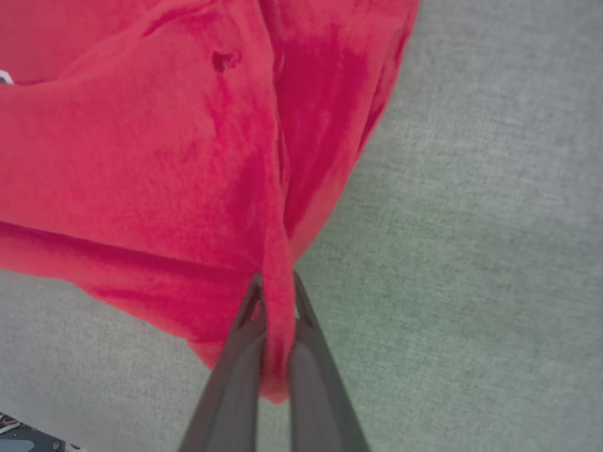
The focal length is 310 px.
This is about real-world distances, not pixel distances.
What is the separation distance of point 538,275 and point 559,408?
55mm

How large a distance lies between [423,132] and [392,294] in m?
0.06

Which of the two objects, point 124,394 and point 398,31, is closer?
point 398,31

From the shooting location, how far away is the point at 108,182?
0.389 feet

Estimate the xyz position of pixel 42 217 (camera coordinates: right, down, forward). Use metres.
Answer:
(-0.114, -0.004, 0.123)

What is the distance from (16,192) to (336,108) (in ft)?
0.46

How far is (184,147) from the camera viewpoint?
0.368 feet

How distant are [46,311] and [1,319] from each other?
3.4 cm

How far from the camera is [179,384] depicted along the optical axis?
0.14 m

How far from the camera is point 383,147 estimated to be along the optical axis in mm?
114

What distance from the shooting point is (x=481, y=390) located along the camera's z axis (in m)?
0.13

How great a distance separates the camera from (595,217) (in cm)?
11.4

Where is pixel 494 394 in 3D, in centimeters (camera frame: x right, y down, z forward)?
(7.4, 6.5, 12.5)

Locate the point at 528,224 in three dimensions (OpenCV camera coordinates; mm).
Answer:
(79, -1, 115)

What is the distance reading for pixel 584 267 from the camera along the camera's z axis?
11.6 centimetres

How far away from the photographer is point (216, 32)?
0.11 metres

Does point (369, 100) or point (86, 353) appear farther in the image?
point (86, 353)

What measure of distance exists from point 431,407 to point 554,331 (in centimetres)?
5.4

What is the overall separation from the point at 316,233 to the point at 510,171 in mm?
70

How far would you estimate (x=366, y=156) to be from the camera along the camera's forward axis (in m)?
0.12

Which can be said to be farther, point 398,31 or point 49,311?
point 49,311
